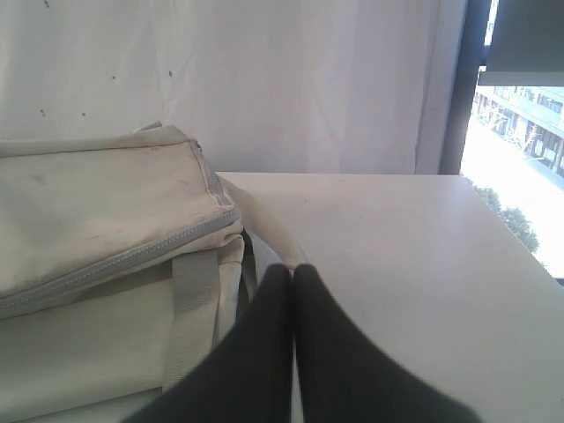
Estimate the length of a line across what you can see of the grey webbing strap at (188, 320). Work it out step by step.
Actual size ~ 3.3 cm
Endpoints: (174, 319), (214, 322)
Apparent size = sqrt((214 - 174)**2 + (322 - 319)**2) = 40 px
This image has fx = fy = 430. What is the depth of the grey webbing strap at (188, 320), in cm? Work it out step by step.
Depth = focal length * actual size / apparent size = 430 * 3.3 / 40 = 35.5 cm
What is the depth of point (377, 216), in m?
0.636
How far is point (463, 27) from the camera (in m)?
0.751
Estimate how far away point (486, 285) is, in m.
0.481
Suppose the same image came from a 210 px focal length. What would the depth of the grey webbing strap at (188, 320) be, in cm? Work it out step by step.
Depth = focal length * actual size / apparent size = 210 * 3.3 / 40 = 17.3 cm
